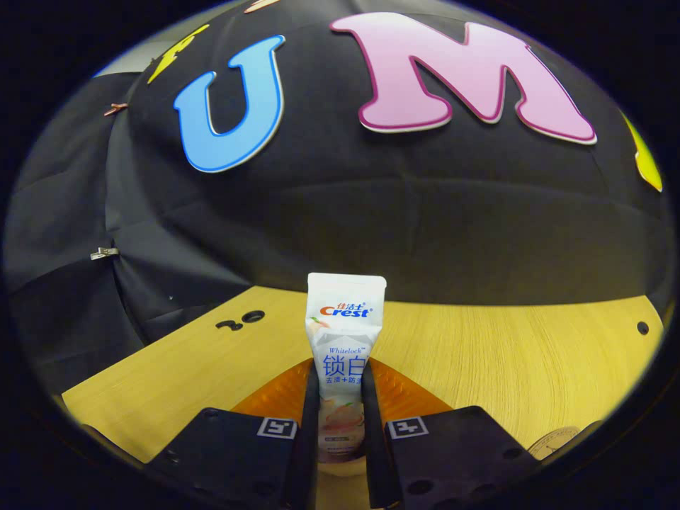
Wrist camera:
Operator: How far are the spot at 278,201 and the spot at 430,273 from each other? Give it in inches.
Robot: 11.8 inches
Operator: How far are the spot at 190,165 and the spot at 388,251 from each other? Give it in inches.
Robot: 18.6 inches
Operator: How far are the spot at 285,212 and the spot at 467,243 from each other? Give it in inches.
Robot: 12.2 inches
Operator: Identify whichever of the spot at 407,93 and the spot at 430,273 lies farther from the camera.
Robot: the spot at 430,273
Operator: Which is the far one, the spot at 285,212 or the spot at 467,243?
Robot: the spot at 285,212
Operator: please estimate depth for the spot at 388,251
Give it in inches.
Robot: 14.6 inches
